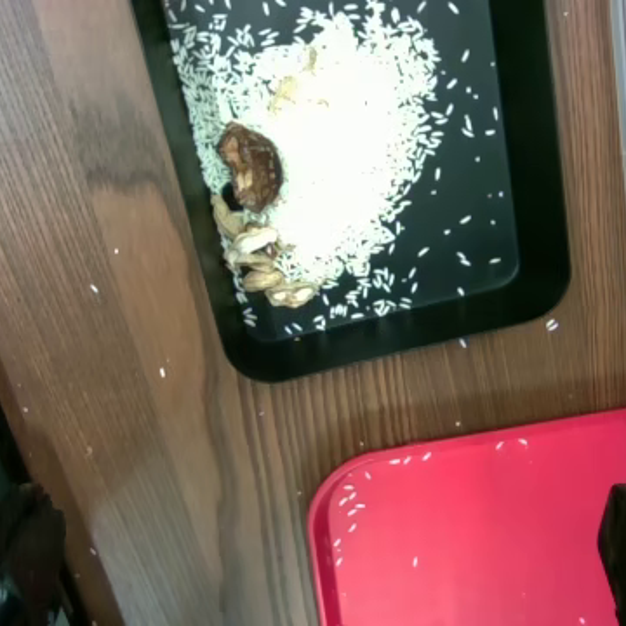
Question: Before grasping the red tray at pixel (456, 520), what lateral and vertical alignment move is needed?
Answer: The horizontal and vertical correction to target the red tray at pixel (456, 520) is 8.4 cm to the right and 21.9 cm down.

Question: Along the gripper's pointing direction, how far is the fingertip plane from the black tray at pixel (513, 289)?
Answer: Projected onto the approach axis, the distance from the fingertips to the black tray at pixel (513, 289) comes to 24.1 cm.

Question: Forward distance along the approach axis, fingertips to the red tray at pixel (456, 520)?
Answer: Ignoring sideways offset, the red tray at pixel (456, 520) is ahead of the fingertips along the gripper's axis by 20.9 cm.

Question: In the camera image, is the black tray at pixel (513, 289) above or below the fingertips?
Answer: In the camera image, the black tray at pixel (513, 289) is above the fingertips.

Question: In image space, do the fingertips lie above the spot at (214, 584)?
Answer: Yes.

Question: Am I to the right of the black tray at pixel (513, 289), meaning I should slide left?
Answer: No.

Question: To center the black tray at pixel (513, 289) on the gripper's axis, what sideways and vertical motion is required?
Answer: Aligning the claw with the black tray at pixel (513, 289) in the gripper's own frame takes 11.0 cm to the right and 6.4 cm down.

